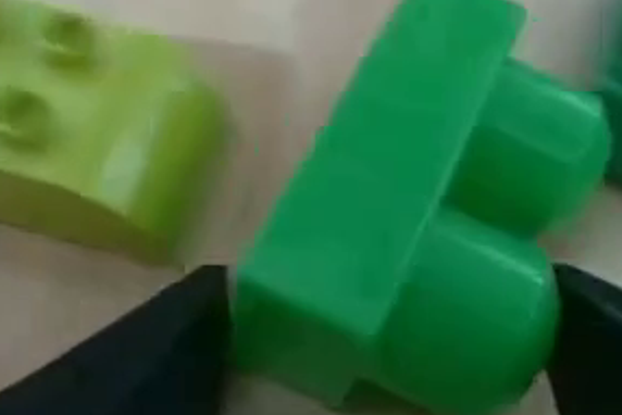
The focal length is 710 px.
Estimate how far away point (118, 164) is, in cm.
9.9
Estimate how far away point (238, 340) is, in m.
0.099
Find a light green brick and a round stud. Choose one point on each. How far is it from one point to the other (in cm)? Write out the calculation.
Light green brick: pixel (20, 124), depth ≈ 10.1 cm
Round stud: pixel (531, 290), depth ≈ 8.9 cm
Difference across the image ≈ 7.3 cm
Depth difference = 10.1 − 8.9 = 1.2 cm
Distance = √(difference across the image² + depth difference²) = √(7.3² + 1.2²) = 7.4 cm
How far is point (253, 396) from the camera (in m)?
0.105
